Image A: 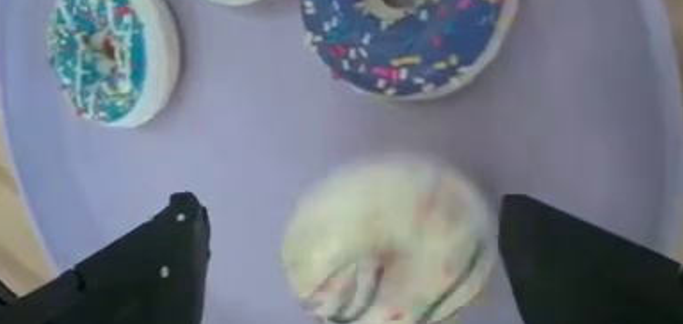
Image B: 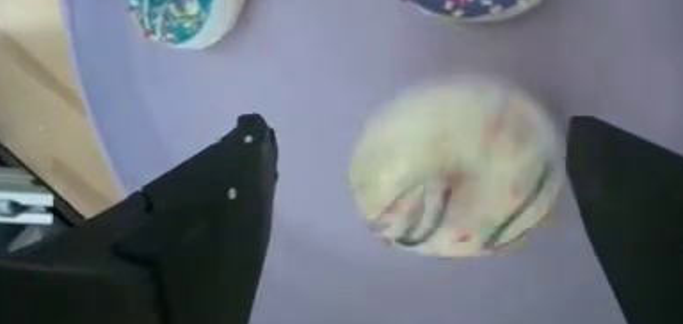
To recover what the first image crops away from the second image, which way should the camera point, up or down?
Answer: down
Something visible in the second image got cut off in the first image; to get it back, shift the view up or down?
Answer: down
